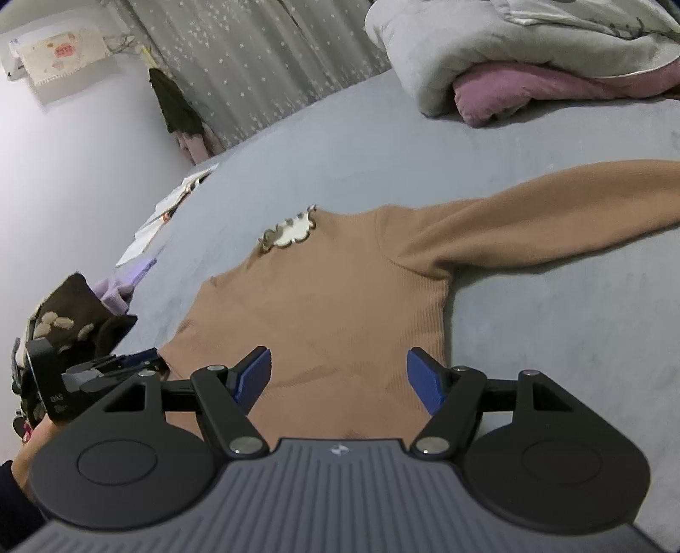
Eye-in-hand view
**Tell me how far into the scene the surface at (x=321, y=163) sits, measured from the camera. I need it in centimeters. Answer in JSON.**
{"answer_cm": 60.7}

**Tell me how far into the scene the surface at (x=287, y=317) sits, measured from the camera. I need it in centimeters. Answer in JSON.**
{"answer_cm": 30.1}

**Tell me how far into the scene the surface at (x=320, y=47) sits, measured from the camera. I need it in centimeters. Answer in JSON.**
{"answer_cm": 185.3}

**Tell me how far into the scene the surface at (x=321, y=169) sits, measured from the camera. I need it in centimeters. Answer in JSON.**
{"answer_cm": 58.6}

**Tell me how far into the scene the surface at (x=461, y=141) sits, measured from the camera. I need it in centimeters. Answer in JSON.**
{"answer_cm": 40.9}

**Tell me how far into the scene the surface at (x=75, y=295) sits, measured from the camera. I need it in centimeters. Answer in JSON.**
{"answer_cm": 52.9}

